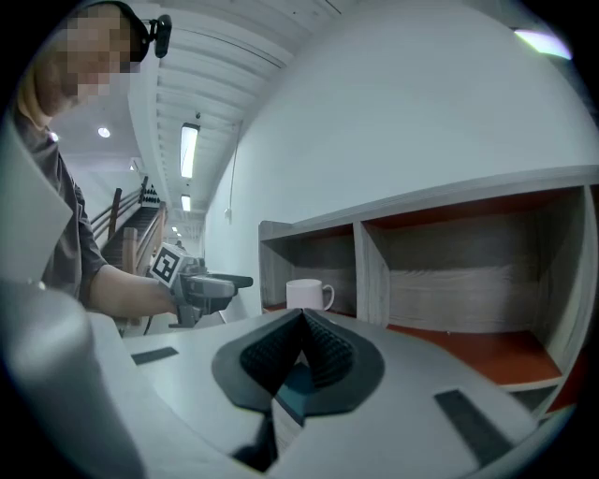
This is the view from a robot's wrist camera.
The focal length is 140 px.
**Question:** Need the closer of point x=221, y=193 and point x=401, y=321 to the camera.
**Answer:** Point x=401, y=321

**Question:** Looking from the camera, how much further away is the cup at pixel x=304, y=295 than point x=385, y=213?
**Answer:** 12.6 centimeters

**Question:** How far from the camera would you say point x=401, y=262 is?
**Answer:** 24.5 centimeters

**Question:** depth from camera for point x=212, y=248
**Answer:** 225.3 centimeters

